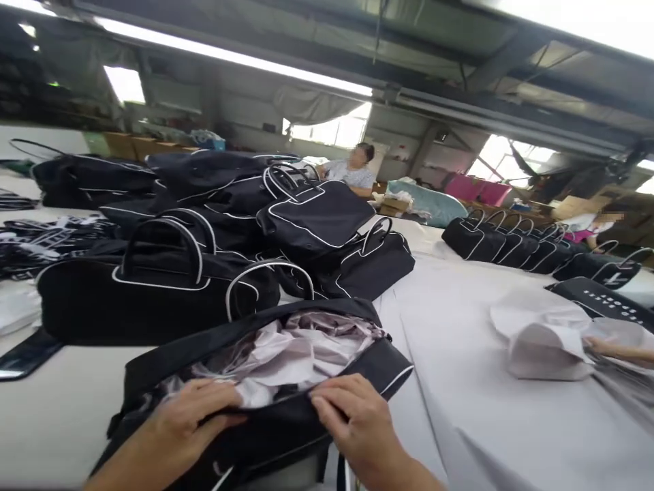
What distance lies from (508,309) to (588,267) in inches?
42.35

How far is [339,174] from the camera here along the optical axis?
1.625 metres

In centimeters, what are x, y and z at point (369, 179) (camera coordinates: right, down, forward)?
(36.3, -73.3, 173.1)

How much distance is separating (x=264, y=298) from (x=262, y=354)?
34.6 cm

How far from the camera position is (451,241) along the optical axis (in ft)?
4.883

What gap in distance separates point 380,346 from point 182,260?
52.4 centimetres

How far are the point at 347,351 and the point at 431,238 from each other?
4.935 feet

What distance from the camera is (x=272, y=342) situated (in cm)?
36.6

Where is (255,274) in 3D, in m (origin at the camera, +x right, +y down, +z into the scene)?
(-0.225, 0.126, 0.755)

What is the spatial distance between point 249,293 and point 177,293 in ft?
0.789

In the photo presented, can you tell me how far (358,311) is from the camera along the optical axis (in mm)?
429

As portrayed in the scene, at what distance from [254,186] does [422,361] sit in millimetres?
919

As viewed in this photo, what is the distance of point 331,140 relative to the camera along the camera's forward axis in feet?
21.673

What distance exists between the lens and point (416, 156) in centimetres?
696.5

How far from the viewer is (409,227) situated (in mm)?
1881

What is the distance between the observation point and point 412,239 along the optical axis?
1.626 meters

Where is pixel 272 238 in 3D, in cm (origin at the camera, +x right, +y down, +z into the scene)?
(-16.0, -2.9, 70.0)

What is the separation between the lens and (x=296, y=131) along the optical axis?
6677 mm
